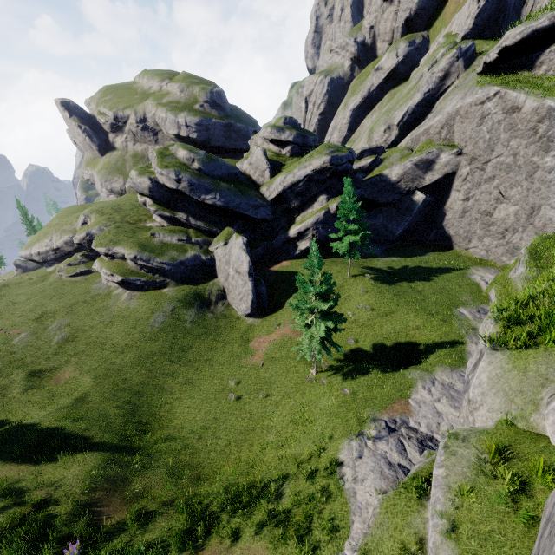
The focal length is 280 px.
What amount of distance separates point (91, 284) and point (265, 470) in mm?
32733

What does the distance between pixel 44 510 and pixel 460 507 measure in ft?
60.7

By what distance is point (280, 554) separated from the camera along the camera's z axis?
10.6 meters

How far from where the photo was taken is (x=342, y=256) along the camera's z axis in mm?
36875

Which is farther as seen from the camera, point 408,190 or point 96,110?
point 96,110

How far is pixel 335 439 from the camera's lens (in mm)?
15000

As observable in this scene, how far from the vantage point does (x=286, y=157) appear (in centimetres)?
4034

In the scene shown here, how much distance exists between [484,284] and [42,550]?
37170 mm

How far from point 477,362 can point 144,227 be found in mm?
38780

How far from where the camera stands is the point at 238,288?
3167 centimetres

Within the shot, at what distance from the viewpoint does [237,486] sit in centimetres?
1523

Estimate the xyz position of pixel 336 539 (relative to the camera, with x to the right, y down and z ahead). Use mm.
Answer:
(2211, 9763, 10328)

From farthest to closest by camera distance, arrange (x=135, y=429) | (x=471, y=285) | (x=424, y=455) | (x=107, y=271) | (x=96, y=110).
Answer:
(x=96, y=110) > (x=107, y=271) > (x=471, y=285) > (x=135, y=429) > (x=424, y=455)

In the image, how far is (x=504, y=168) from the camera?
2884cm

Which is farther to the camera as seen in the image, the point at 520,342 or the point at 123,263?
the point at 123,263

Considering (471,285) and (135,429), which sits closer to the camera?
(135,429)

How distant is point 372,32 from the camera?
6134 cm

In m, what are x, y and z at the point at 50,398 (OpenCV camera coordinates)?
(-17.89, 9.54, 21.89)

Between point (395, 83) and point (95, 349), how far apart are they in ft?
229

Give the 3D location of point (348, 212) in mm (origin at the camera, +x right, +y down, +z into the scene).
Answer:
(7354, -6813, 28875)

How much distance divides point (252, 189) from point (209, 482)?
31.0 meters

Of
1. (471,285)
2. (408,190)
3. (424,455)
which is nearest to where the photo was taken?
(424,455)

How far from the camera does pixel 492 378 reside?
1109 centimetres
